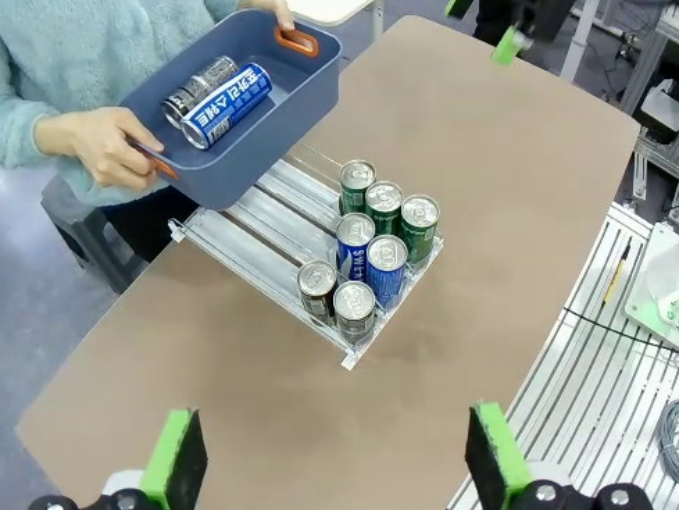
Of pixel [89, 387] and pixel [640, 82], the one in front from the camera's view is pixel [89, 387].
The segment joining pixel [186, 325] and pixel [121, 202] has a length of two hundred seventy-seven millimetres.
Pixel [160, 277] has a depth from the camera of seven hundred eighty-five millimetres.
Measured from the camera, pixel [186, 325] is seven hundred forty-three millimetres away.
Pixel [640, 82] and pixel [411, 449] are one thousand seven hundred thirty-nine millimetres apart.
